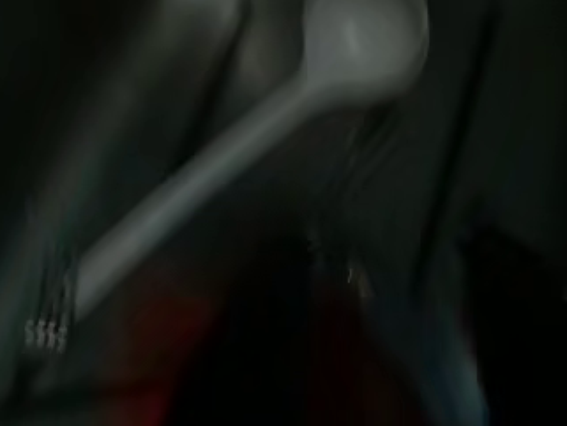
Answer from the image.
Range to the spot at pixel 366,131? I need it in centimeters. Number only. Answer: 29.9
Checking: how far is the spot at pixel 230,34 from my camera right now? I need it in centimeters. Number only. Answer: 33.3
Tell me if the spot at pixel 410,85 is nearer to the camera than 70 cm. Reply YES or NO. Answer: YES
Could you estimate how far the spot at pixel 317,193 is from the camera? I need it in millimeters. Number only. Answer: 292
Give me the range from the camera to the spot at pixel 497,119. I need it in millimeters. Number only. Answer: 289
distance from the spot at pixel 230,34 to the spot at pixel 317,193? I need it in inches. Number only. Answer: 3.7
